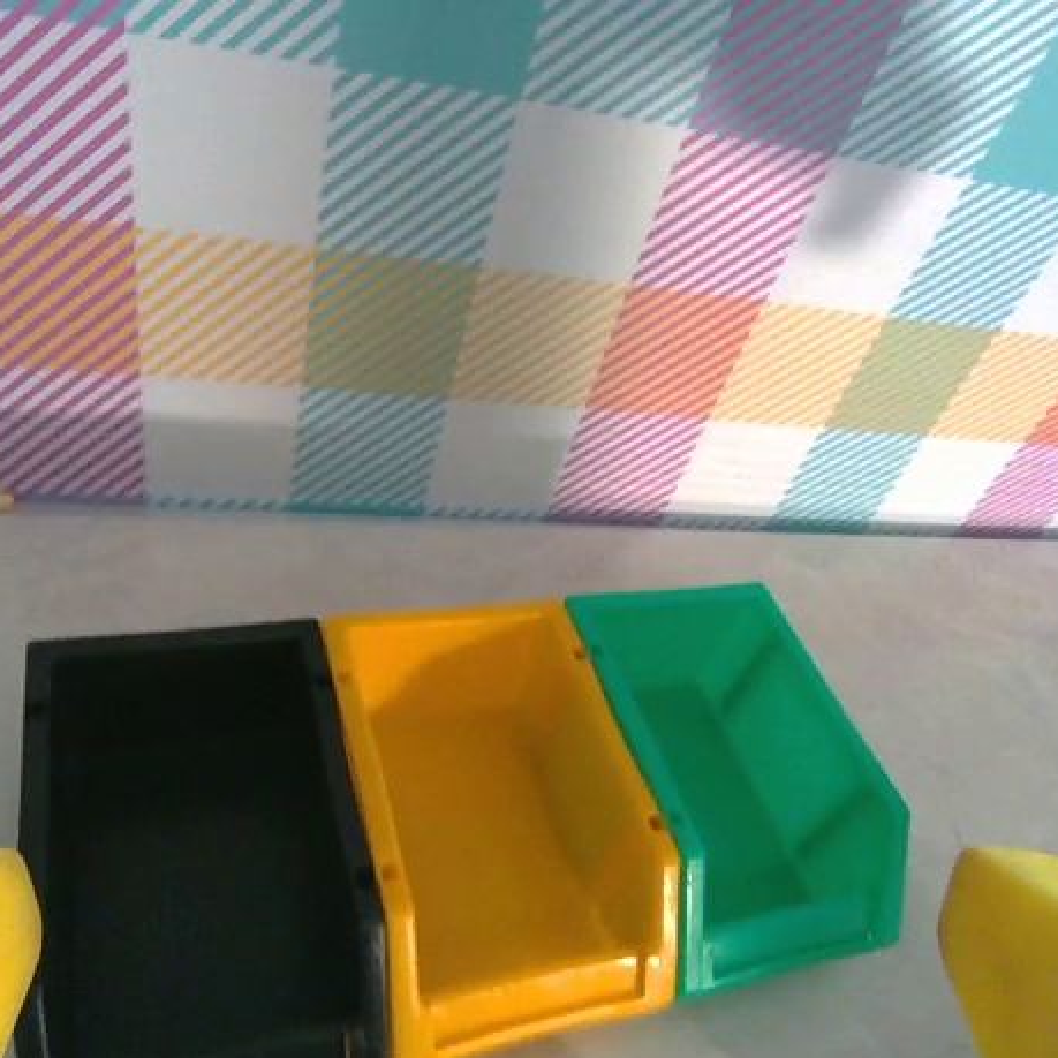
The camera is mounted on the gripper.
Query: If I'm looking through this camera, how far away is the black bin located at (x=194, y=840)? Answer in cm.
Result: 40.2 cm
